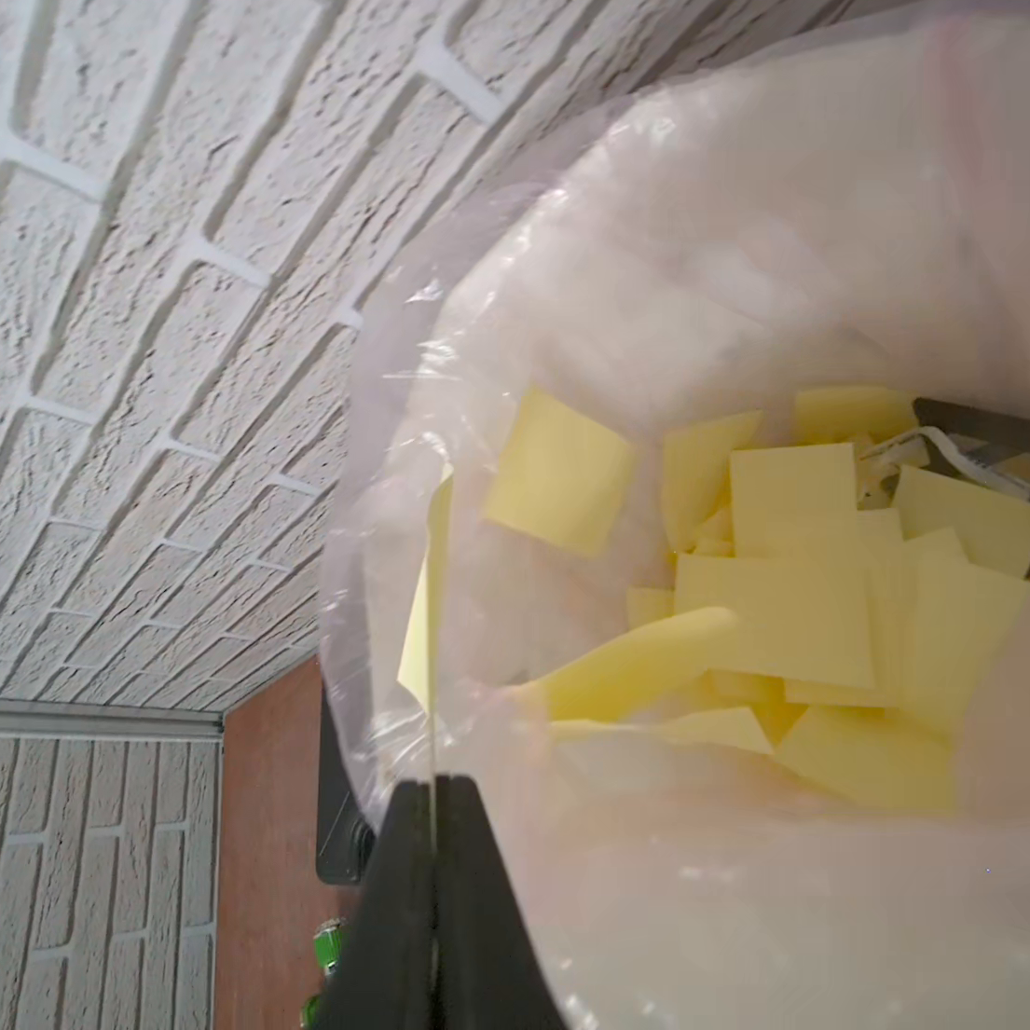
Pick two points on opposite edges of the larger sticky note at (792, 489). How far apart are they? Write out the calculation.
Real span ≈ 3.8 cm
Edges: (790, 448), (796, 538)
Span in the image = sqrt((796 - 790)^2 + (538 - 448)^2) = 90 px
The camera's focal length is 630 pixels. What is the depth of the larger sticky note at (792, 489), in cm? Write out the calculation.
Distance = focal length * real span / span in the image = 630 * 3.8 / 90 = 26.6 cm
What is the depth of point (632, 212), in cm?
20.1
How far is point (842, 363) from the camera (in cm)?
24.6
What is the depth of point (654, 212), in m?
0.199
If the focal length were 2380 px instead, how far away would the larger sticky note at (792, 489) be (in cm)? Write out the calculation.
Distance = focal length * real span / span in the image = 2380 * 3.8 / 90 = 100.5 cm
